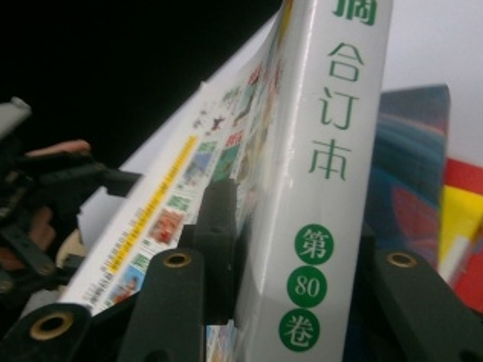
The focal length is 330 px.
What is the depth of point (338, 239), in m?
0.064
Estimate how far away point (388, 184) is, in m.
0.147
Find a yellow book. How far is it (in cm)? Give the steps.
Pixel: (466, 206)
Opposite edges: (458, 276), (468, 191)
Size in the image = sqrt((468 - 458)^2 + (276 - 191)^2) = 86 px
True size ≈ 3.7 cm
Distance = focal length * true size / size in the image = 330 * 3.7 / 86 = 14.2 cm
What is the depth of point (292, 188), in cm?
6.4
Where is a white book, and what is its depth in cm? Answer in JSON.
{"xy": [306, 165], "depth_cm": 6.5}
